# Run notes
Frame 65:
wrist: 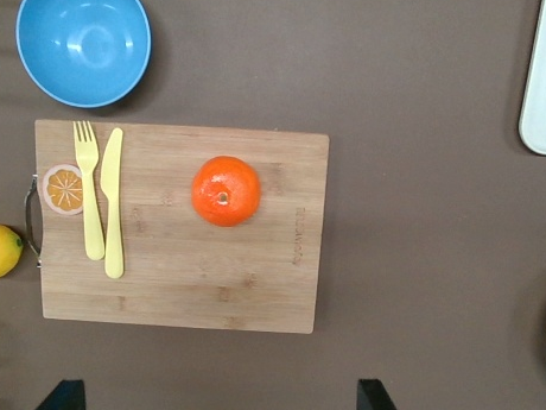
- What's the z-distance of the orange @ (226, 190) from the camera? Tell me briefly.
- About 0.463 m from the camera.
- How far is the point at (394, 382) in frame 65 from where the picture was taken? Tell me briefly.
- It's about 0.581 m away.
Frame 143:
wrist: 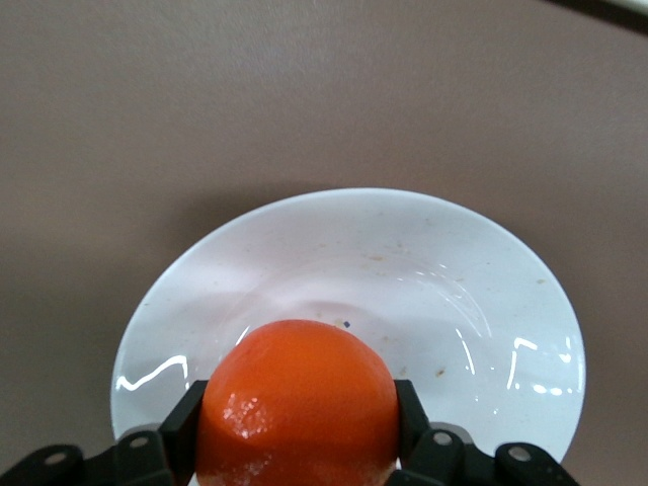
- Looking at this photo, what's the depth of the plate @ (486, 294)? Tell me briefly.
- Close to 0.187 m.
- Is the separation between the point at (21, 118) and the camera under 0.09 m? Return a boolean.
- false
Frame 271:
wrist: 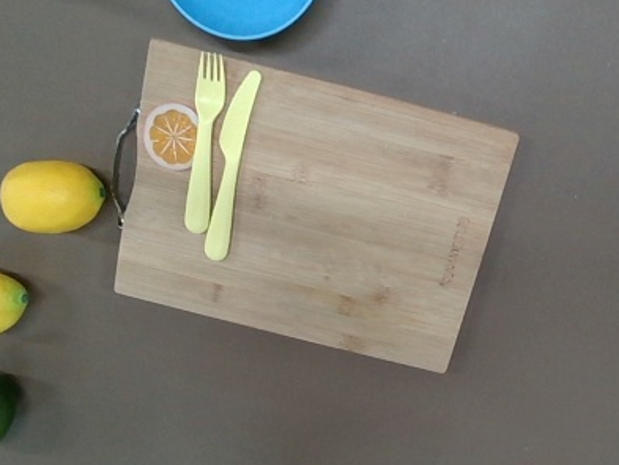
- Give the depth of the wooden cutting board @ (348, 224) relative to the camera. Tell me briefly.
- Its depth is about 0.558 m.
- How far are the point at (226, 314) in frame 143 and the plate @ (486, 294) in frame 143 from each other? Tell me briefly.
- Somewhere around 0.126 m.
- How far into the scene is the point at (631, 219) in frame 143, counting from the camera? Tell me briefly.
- The camera is 0.204 m from the point at (631, 219) in frame 143.
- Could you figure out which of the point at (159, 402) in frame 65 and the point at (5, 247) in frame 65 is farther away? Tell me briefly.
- The point at (159, 402) in frame 65 is more distant.
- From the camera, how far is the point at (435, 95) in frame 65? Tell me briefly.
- 0.527 m, roughly.
